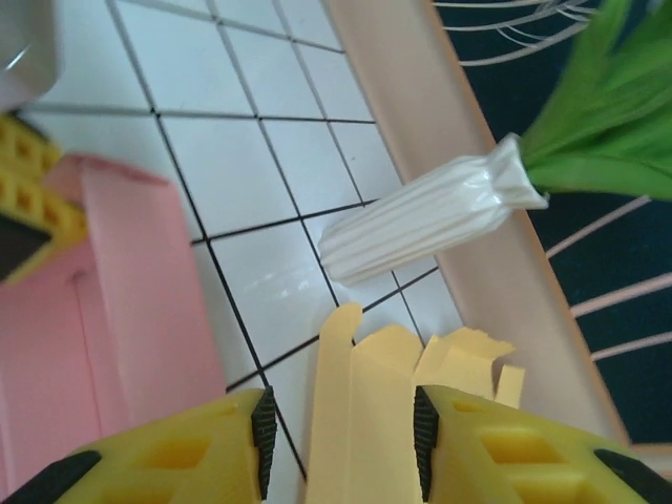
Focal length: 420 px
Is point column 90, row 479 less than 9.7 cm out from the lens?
Yes

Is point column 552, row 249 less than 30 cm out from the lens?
No

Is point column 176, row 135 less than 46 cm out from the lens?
Yes

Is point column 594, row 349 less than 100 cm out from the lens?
Yes

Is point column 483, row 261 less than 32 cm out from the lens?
No

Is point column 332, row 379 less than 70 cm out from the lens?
Yes

